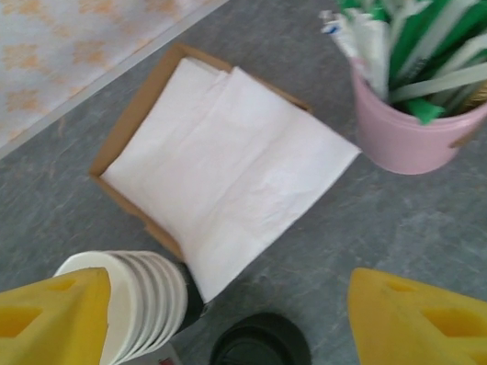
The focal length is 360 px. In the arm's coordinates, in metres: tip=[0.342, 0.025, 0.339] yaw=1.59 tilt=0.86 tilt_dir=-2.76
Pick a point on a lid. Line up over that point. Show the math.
Lid: pixel (265, 344)
Going straight down, the gripper lands at: (347, 277)
Offset right in the image ≈ -0.070 m
Offset up in the image ≈ -0.056 m
Image right, in the arm's axes = (cos(yaw), sin(yaw)) = (cos(1.59), sin(1.59)) = (-0.019, 1.000)
Image up, in the arm's axes = (-sin(yaw), cos(yaw)) = (-1.000, -0.019)
Move = offset right × image right + offset up × image up = -0.070 × (-0.019, 1.000) + (-0.056) × (-1.000, -0.019) = (0.057, -0.069) m
New position = tip + move = (0.342, 0.025) + (0.057, -0.069) = (0.399, -0.044) m
Distance to move = √(0.057² + (-0.069)²) = 0.089 m
Lined up before the move (within 0.02 m)? 0.089 ≥ 0.02, so no
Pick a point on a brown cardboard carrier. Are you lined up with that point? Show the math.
Brown cardboard carrier: pixel (142, 103)
Going straight down, the gripper lands at: (347, 277)
Offset right in the image ≈ -0.238 m
Offset up in the image ≈ 0.225 m
Image right, in the arm's axes = (cos(yaw), sin(yaw)) = (cos(1.59), sin(1.59)) = (-0.019, 1.000)
Image up, in the arm's axes = (-sin(yaw), cos(yaw)) = (-1.000, -0.019)
Move = offset right × image right + offset up × image up = -0.238 × (-0.019, 1.000) + 0.225 × (-1.000, -0.019) = (-0.220, -0.242) m
New position = tip + move = (0.342, 0.025) + (-0.220, -0.242) = (0.122, -0.217) m
Distance to move = √((-0.220)² + (-0.242)²) = 0.327 m
Lined up (within 0.02 m)? 0.327 ≥ 0.02, so no
